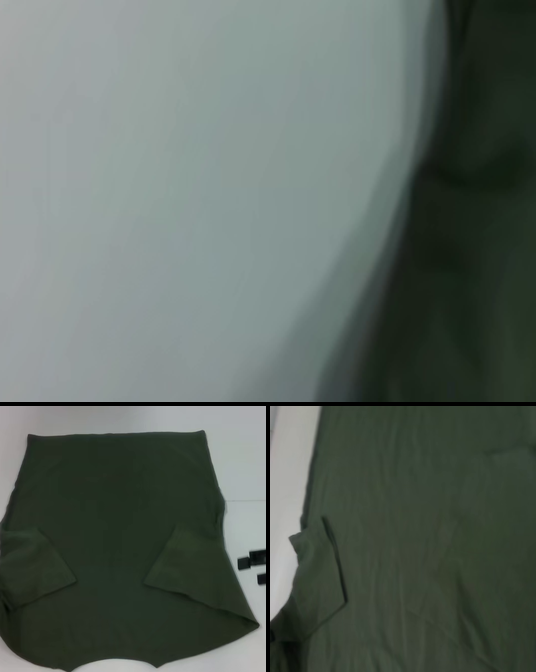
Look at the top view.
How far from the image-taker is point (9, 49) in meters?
0.183

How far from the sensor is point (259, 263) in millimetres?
208

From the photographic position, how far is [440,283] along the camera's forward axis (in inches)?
9.11

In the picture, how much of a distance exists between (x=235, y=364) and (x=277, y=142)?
41mm

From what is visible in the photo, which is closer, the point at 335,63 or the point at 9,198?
the point at 9,198

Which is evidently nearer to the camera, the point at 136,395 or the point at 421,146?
the point at 136,395

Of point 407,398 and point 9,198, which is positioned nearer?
point 9,198

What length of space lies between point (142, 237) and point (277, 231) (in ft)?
0.095

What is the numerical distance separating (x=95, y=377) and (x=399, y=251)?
7.3 centimetres

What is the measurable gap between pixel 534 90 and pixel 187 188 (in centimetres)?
8.6

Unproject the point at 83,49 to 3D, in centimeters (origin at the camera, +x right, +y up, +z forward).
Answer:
(-2.8, 2.3, 19.2)

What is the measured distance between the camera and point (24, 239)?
178mm

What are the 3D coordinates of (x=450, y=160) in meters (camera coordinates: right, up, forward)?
(0.036, 0.008, 0.242)

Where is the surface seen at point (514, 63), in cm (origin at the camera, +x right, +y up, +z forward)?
(5.0, 2.8, 24.9)

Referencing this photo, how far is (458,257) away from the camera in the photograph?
23.5 centimetres

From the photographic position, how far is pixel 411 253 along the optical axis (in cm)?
23.3

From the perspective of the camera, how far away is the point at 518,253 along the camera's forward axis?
0.791ft

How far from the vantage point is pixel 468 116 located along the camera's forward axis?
245 millimetres

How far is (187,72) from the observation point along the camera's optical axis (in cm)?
20.5

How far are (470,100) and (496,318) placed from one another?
0.045 meters

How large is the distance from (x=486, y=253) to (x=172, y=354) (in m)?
0.075
